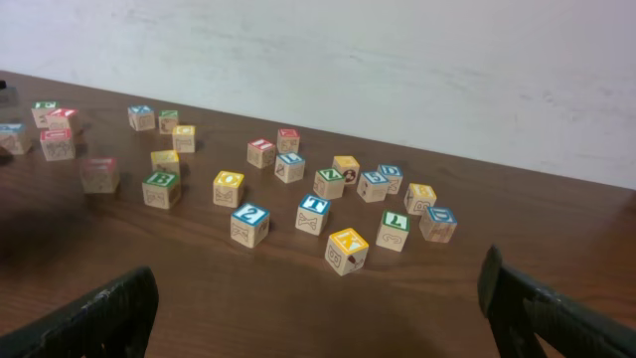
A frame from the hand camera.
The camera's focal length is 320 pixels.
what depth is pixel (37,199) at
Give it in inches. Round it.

14in or so.

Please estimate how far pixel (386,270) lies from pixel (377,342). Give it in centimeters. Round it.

Around 8cm, point to point.

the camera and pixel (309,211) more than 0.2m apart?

Yes

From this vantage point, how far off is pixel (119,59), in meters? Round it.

It's 0.60m away.

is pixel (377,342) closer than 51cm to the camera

Yes

